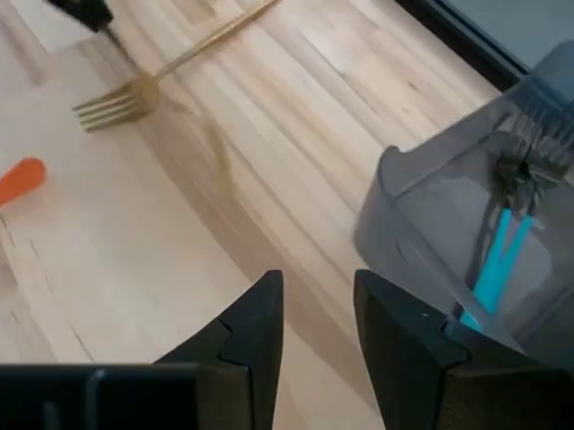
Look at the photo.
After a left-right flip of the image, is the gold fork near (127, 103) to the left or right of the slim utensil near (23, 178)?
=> Left.
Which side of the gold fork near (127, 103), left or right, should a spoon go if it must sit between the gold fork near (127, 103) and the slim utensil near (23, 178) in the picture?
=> Left.
